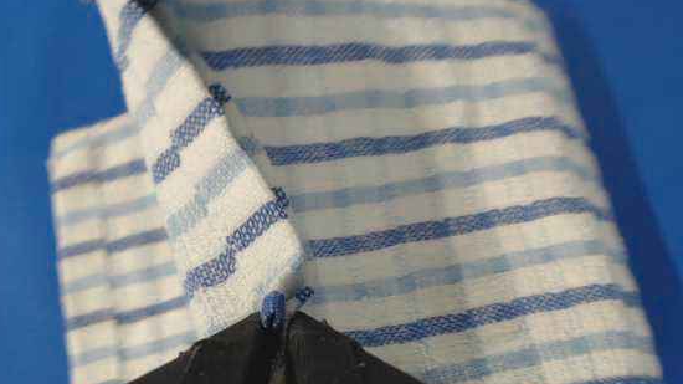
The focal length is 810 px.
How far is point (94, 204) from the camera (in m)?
0.28
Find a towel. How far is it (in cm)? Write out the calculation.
Pixel: (375, 162)
Endpoints: (55, 216), (612, 216)
Apparent size = 612 - 55 = 557 px
Actual size ≈ 18.6 cm
Distance from the camera = focal length × actual size / apparent size = 810 × 18.6 / 557 = 27.0 cm
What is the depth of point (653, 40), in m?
0.27
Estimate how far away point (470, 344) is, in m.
0.23
